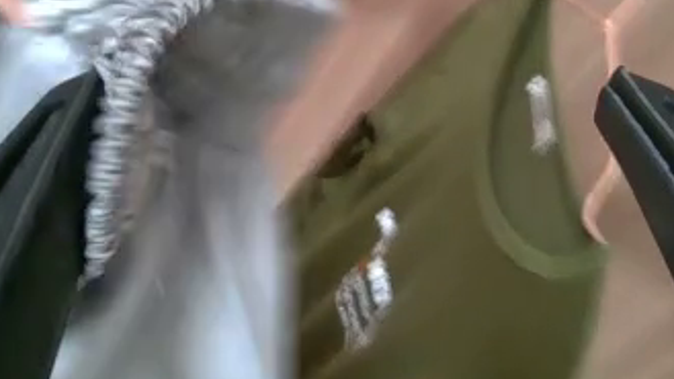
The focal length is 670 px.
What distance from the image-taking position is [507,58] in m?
0.49

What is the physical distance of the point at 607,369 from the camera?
0.81 meters

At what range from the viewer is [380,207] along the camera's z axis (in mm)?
575

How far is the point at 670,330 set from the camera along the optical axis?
75.5 centimetres

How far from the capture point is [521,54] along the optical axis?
18.85 inches
